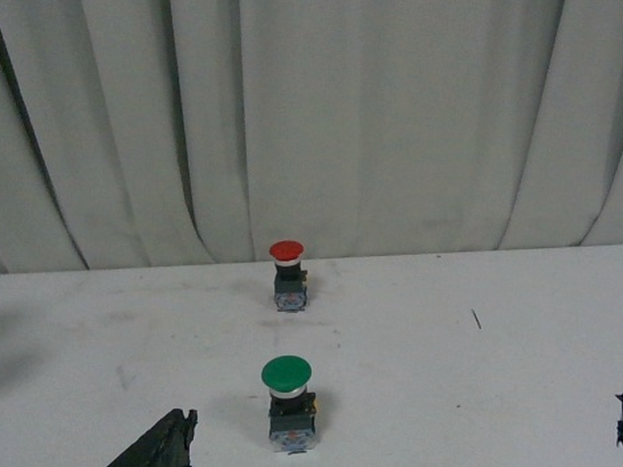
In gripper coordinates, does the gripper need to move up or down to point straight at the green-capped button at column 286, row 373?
Down.
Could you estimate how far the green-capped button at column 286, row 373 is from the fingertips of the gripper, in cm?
31.0 centimeters.
